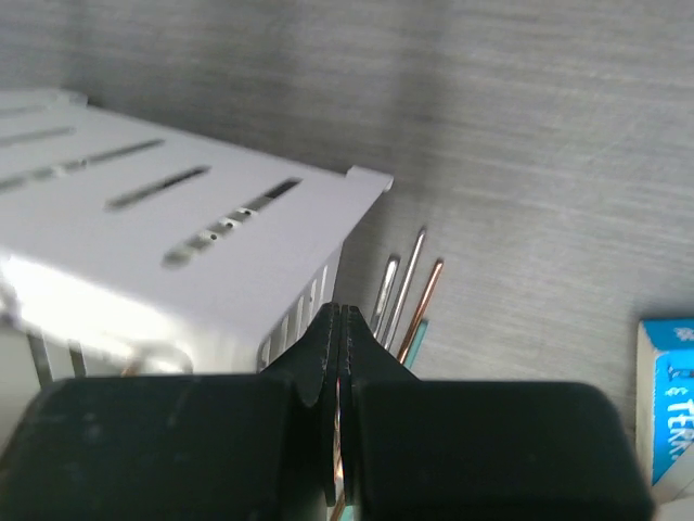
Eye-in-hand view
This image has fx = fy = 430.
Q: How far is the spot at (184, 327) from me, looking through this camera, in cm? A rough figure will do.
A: Roughly 10 cm from the viewpoint.
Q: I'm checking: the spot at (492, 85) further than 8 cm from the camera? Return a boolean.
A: true
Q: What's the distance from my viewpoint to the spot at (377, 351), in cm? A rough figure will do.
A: Roughly 10 cm from the viewpoint.
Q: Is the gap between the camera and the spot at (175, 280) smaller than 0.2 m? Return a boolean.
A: true
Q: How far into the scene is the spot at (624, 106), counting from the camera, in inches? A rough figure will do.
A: 6 in or so.
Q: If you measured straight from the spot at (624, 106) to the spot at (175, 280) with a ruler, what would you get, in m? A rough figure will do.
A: roughly 0.17 m
